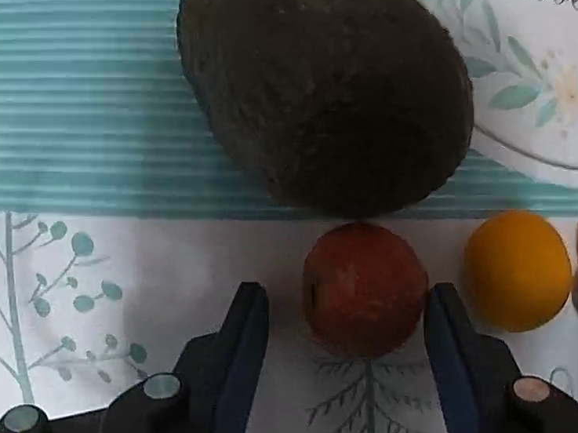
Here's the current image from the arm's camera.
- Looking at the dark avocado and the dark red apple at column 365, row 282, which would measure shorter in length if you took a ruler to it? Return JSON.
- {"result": "dark red apple"}
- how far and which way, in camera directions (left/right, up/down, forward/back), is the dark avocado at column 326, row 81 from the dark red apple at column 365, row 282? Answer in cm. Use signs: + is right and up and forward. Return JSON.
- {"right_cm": -1, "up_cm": 4, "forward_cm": -1}
